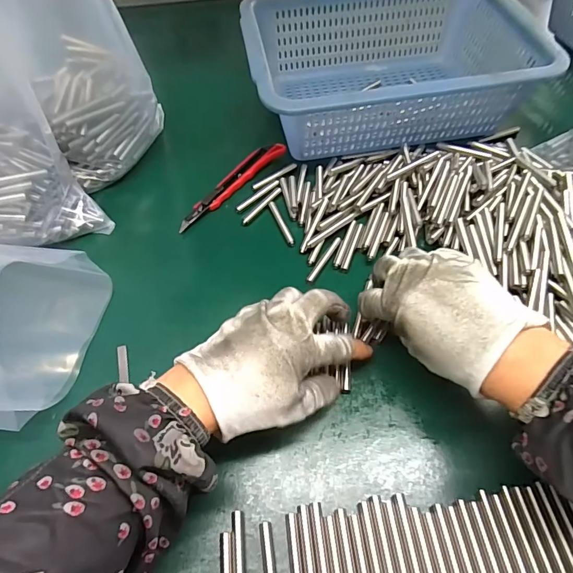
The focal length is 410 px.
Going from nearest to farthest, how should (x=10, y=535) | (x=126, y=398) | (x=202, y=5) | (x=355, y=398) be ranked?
(x=10, y=535)
(x=126, y=398)
(x=355, y=398)
(x=202, y=5)

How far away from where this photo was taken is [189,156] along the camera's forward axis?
834 millimetres

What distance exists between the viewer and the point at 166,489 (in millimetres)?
219

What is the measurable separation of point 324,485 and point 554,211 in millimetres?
306

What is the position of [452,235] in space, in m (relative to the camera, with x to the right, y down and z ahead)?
(0.154, -0.047, 0.381)

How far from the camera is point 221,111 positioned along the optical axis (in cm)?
83.7

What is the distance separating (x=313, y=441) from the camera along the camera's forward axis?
0.300m

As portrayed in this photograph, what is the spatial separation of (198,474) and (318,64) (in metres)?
0.532

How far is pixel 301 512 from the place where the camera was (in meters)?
0.270

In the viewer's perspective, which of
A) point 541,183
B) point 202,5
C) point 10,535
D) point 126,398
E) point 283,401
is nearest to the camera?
point 10,535

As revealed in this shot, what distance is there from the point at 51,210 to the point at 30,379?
0.170 metres

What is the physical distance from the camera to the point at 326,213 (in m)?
0.408

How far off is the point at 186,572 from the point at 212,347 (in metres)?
0.142

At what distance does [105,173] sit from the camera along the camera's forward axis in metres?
0.445

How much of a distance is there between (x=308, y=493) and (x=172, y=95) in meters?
0.757

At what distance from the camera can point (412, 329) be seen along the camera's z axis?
272mm

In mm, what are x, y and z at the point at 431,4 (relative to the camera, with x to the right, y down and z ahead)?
(188, -367, 536)

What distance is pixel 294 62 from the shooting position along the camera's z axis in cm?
54.8

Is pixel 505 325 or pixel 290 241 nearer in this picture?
pixel 505 325

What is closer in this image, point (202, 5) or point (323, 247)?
point (323, 247)

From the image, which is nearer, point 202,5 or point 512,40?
point 512,40

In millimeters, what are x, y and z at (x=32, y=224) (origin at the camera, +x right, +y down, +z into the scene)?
(-230, -56, 373)
